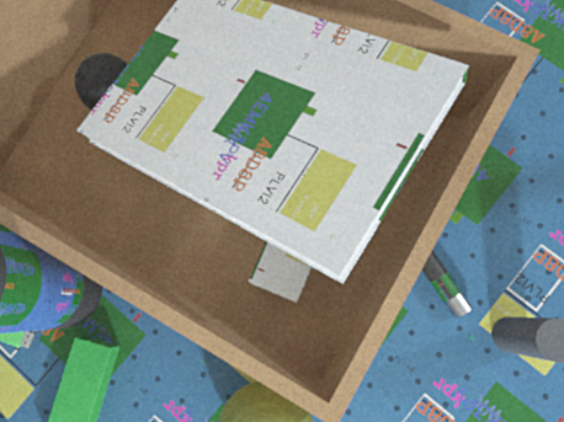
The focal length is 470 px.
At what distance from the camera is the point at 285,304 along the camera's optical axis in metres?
0.434

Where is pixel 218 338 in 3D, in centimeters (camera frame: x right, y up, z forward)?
(-4.3, -8.7, 31.7)

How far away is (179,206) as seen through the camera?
0.458 metres

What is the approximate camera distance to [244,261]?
1.458 ft

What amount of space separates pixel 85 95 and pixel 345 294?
29.9cm

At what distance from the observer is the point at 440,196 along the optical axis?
0.338 meters

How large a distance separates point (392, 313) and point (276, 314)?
5.68 inches

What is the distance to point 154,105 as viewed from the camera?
371 millimetres

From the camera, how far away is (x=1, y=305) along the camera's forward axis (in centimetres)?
30.2

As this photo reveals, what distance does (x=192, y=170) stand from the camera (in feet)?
1.112

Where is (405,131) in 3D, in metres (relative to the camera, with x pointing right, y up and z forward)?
(0.080, 0.052, 0.313)

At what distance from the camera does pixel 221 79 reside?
36.6cm

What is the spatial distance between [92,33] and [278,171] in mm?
309

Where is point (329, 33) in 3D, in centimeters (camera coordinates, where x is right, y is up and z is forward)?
(3.5, 13.1, 36.0)

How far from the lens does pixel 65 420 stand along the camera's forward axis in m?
0.404
